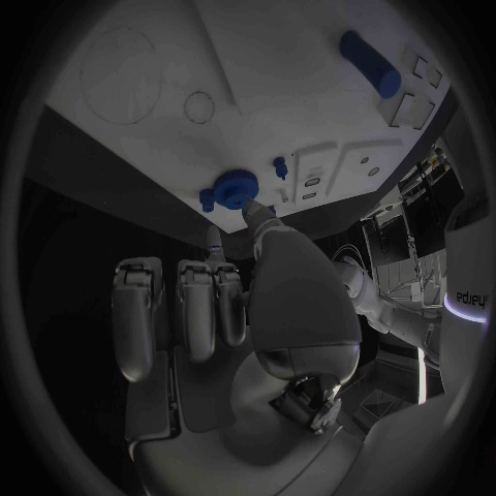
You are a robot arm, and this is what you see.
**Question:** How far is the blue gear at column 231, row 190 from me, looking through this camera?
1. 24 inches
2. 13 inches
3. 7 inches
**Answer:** 3

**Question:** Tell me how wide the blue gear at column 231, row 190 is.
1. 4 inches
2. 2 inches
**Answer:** 2

